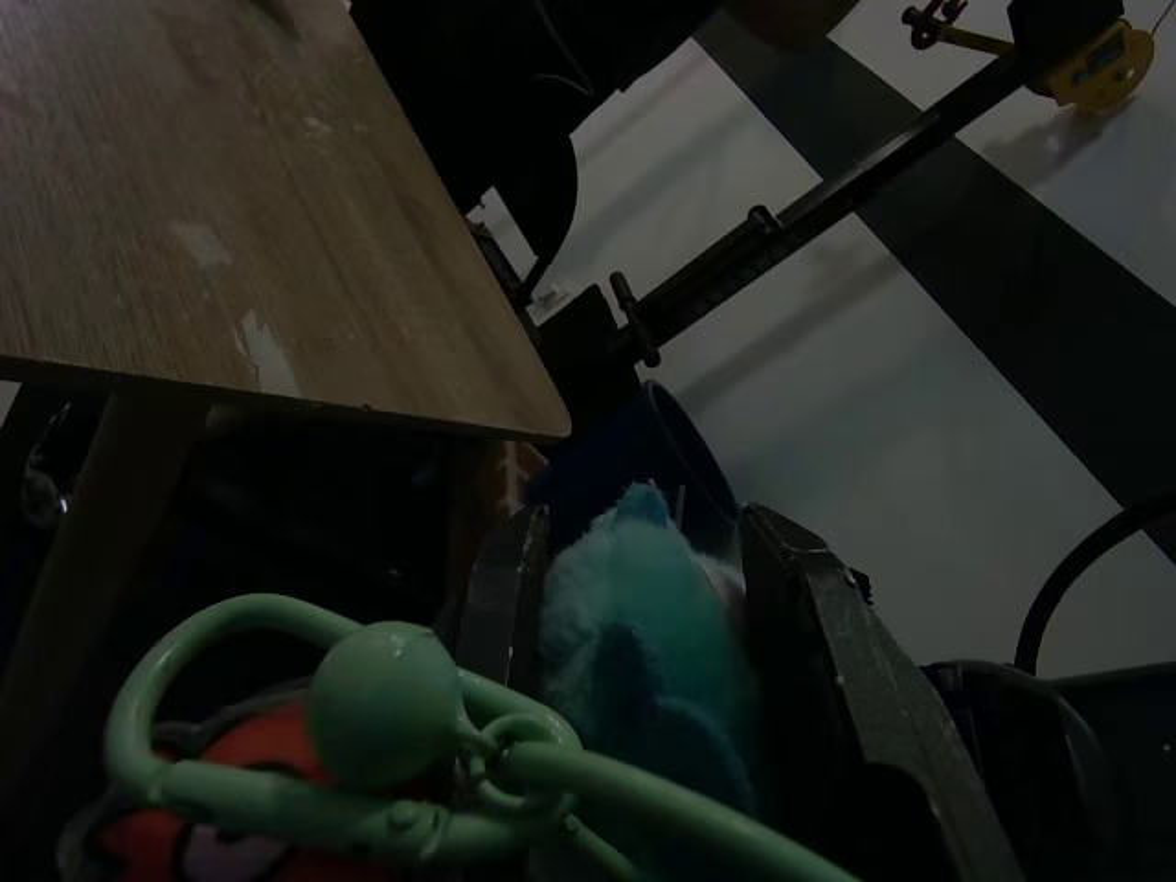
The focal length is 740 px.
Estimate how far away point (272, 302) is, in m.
0.285
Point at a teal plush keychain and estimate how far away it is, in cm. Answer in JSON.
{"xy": [394, 712], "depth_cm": 6.3}
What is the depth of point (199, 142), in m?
0.310
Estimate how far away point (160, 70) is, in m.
0.319
